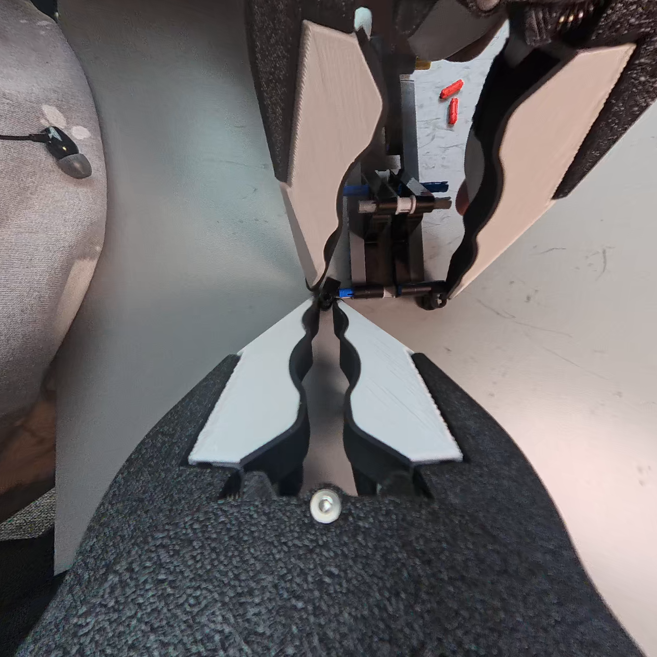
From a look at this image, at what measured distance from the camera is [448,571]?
44 mm

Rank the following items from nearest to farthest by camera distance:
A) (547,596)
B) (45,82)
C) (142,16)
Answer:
1. (547,596)
2. (45,82)
3. (142,16)

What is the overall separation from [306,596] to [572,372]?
187 millimetres

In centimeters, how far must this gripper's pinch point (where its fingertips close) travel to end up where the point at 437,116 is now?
13.9

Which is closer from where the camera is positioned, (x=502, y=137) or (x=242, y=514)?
(x=242, y=514)

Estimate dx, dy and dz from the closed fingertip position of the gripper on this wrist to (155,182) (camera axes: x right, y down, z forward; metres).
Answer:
(-0.103, -0.072, 0.011)

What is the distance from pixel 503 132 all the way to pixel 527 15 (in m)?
0.023

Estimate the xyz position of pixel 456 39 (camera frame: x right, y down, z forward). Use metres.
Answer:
(0.039, -0.089, 0.085)

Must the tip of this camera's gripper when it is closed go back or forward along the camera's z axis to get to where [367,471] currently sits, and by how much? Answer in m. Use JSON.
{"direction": "back", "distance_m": 0.078}

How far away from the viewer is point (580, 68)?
0.068 meters

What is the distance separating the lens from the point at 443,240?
0.166 m

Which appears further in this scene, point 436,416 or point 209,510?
point 436,416

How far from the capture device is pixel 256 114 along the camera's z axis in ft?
0.559

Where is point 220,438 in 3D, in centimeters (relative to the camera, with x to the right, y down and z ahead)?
(-2.7, 2.7, 6.8)

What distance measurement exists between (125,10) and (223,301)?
0.199 meters

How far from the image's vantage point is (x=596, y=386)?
159 mm

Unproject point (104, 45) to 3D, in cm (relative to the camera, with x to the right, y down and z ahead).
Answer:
(-13.9, -17.6, 17.2)

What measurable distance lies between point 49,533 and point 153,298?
0.218m

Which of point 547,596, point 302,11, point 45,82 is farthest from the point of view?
point 45,82

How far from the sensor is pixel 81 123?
15.0 centimetres

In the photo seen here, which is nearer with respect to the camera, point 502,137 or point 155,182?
point 502,137

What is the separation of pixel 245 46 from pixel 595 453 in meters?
0.321

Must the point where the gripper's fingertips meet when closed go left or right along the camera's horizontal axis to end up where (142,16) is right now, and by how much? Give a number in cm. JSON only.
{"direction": "left", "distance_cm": 11.7}

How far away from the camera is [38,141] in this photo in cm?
12.9

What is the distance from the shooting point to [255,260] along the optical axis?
6.34 inches

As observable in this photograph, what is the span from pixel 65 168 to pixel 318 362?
0.527ft

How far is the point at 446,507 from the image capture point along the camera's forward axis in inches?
2.03
